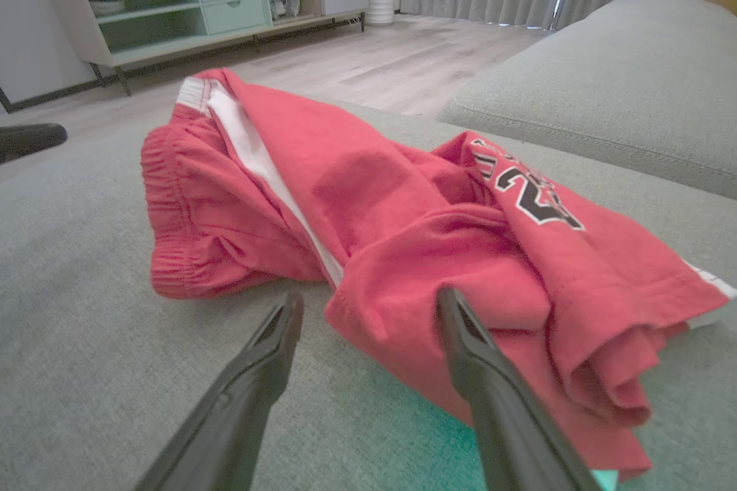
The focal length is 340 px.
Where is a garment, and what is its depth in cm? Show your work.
Position in the image: (420, 225)
Endpoints: (145, 140), (657, 360)
Span in pixels = sqrt((657 - 145)^2 + (360 - 140)^2) = 557 px
Physical span: about 20.6 cm
Distance = focal length * physical span / span in pixels = 340 * 20.6 / 557 = 12.6 cm
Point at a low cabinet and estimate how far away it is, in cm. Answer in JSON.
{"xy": [153, 28], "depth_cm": 171.7}
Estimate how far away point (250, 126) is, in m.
0.17
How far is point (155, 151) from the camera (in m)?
0.15
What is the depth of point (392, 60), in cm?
205.1
